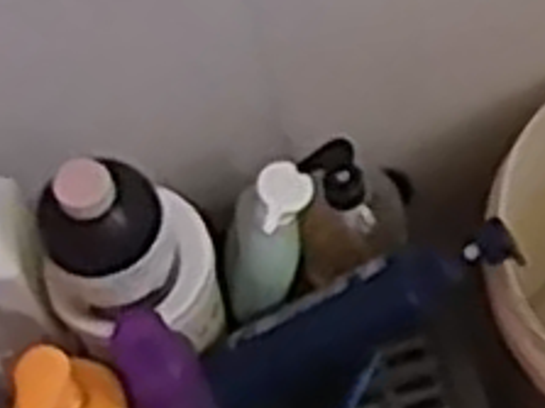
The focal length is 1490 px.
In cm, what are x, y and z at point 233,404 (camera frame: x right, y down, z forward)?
(-2.8, 14.5, 108.2)

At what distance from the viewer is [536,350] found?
3.361 ft

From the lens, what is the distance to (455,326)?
116.9cm

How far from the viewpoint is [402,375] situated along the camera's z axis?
43.23 inches

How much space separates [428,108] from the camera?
44.17 inches

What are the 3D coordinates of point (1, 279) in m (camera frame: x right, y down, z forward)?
(-0.175, 0.049, 0.982)

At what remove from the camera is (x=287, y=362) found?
3.539 feet

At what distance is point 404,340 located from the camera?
43.50 inches

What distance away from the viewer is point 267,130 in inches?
43.02

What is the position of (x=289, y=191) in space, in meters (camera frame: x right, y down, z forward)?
(0.012, -0.008, 1.002)

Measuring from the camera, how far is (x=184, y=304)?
1019mm

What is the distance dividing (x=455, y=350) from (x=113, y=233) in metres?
0.332

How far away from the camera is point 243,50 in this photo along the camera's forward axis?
1025 mm
